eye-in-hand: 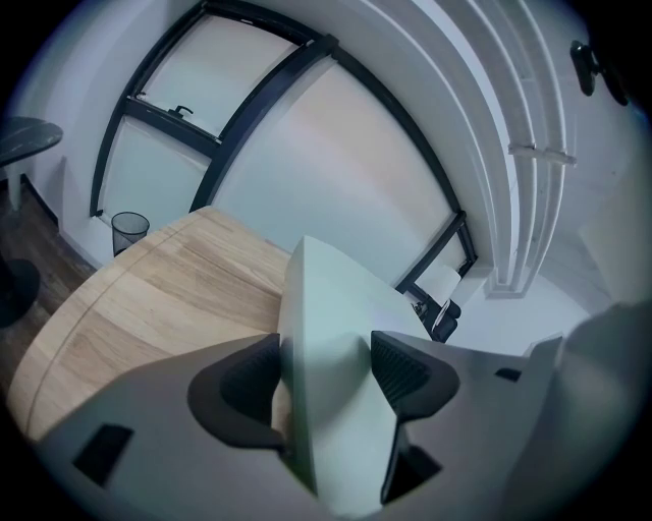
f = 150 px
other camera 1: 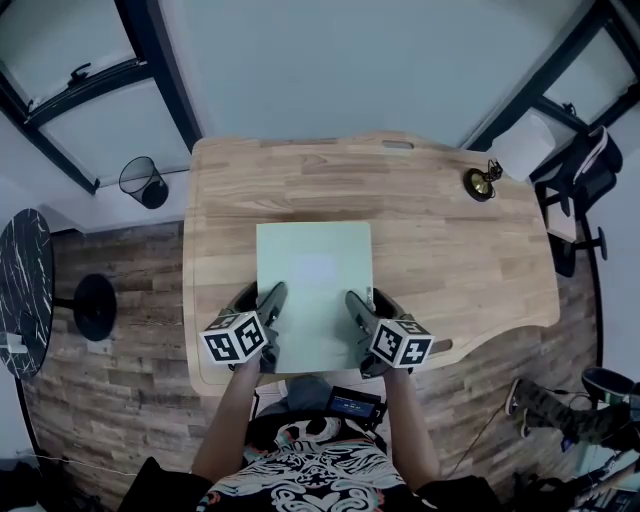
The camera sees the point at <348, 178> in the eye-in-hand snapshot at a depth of 83 centimetres.
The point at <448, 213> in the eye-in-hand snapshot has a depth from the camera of 113 centimetres.
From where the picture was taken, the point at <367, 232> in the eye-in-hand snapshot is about 103 centimetres away.
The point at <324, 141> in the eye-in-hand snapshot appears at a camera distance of 70 centimetres.
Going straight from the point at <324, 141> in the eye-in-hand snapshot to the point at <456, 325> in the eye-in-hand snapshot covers 220 centimetres.
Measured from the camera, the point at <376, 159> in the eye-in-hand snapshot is 81 centimetres away.
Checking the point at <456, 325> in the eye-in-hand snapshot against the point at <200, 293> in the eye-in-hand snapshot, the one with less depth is the point at <200, 293> in the eye-in-hand snapshot.
